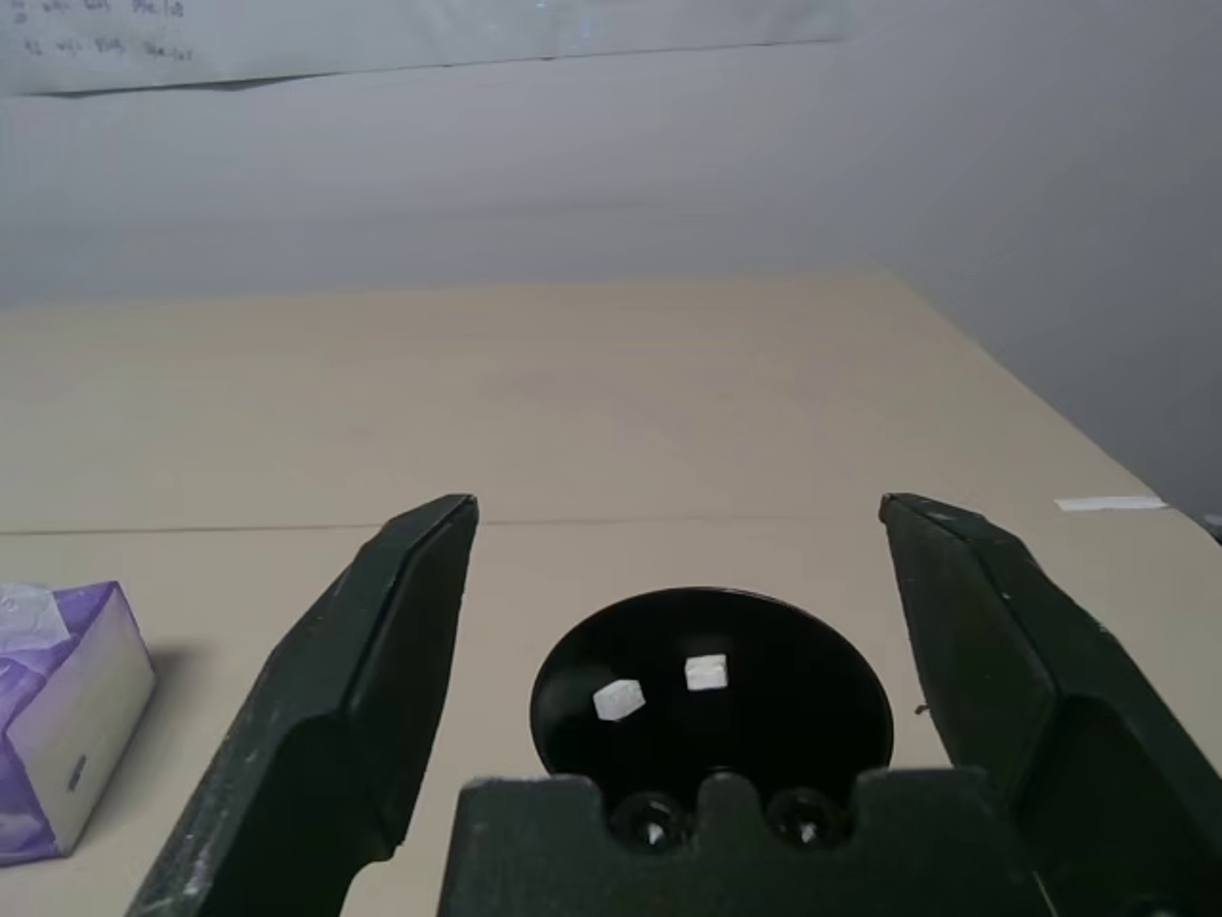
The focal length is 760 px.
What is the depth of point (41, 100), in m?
1.168
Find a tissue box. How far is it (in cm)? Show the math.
Pixel: (73, 696)
Edges: (77, 589), (77, 839)
Size in the image = 839 - 589 = 250 px
True size ≈ 9.6 cm
Distance = focal length × true size / size in the image = 760 × 9.6 / 250 = 29.2 cm
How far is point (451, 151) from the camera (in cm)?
116.8
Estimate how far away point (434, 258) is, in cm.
124.6
